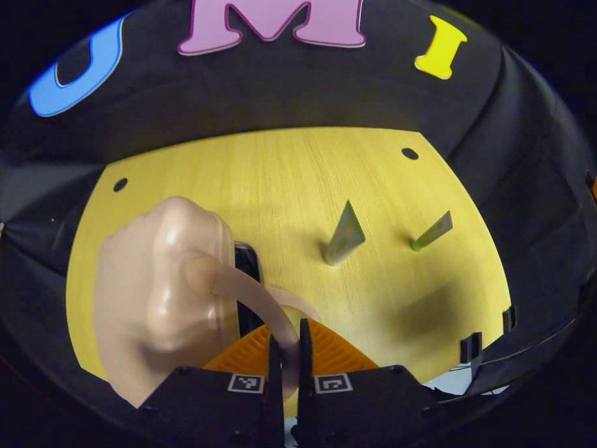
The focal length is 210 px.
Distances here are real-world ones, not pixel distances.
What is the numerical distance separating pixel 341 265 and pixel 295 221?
0.130 metres

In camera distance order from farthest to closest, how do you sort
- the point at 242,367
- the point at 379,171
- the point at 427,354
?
the point at 379,171 > the point at 427,354 > the point at 242,367

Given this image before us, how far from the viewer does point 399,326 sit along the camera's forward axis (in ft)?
1.015

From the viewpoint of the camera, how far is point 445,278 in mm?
356

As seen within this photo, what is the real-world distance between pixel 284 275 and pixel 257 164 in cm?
30.2

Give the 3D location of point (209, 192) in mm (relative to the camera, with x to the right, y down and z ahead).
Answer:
(-196, -80, 429)

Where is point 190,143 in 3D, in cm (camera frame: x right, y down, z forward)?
(-30.9, -26.6, 50.6)

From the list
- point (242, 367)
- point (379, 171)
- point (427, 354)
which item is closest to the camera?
point (242, 367)

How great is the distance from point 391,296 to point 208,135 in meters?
0.634

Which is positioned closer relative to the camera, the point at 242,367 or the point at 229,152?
the point at 242,367

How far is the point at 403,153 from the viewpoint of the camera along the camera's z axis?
514 mm

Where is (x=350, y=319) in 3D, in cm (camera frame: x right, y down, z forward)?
(9.0, 18.4, 31.6)

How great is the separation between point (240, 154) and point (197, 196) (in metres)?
0.171

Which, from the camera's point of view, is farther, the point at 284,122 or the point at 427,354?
the point at 284,122

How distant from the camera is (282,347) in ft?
0.332

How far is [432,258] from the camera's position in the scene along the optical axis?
0.379 meters

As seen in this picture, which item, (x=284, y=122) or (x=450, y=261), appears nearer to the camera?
(x=450, y=261)

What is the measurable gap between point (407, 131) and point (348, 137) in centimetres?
22.2

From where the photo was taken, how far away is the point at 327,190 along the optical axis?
1.479 ft

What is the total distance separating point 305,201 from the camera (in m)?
0.433

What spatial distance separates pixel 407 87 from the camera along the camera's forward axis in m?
0.354

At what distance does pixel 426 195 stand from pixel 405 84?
0.322 meters

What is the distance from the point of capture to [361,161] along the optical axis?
0.493 meters
